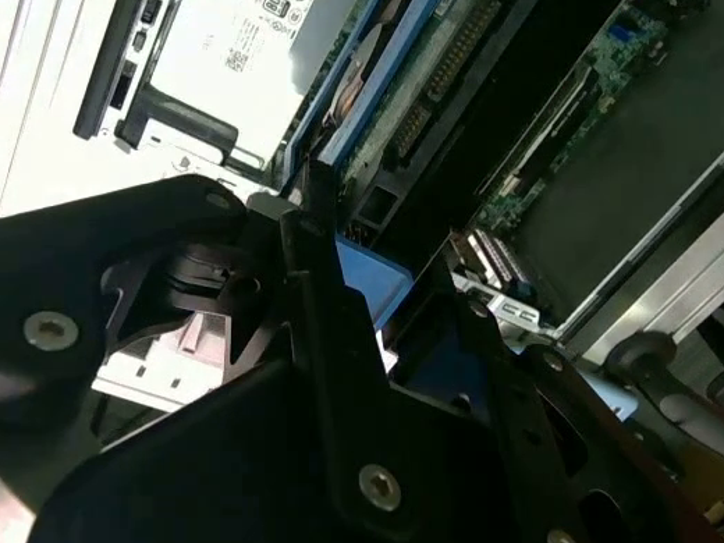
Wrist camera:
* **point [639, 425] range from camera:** 205 centimeters.
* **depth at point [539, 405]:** 10 centimeters.
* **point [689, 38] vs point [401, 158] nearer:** Point [401, 158].
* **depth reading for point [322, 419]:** 7 centimeters.
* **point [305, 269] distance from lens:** 10 centimeters.
